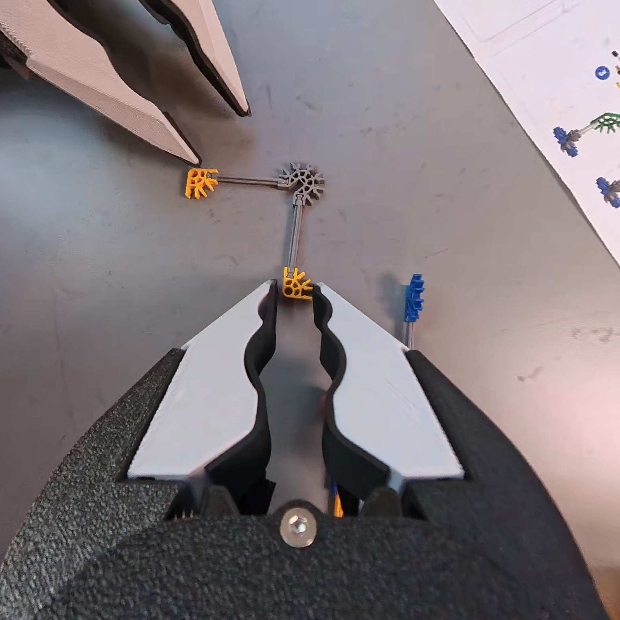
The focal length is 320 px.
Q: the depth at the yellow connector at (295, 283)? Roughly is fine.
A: About 15 centimeters.
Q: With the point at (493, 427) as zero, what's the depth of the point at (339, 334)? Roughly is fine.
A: About 3 centimeters.
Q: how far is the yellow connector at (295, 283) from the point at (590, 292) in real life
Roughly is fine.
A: About 14 centimeters.
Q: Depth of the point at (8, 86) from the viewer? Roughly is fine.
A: About 17 centimeters.
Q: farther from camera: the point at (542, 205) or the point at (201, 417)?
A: The point at (542, 205).
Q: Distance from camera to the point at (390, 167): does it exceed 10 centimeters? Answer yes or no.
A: Yes.
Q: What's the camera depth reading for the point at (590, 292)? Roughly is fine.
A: About 15 centimeters.
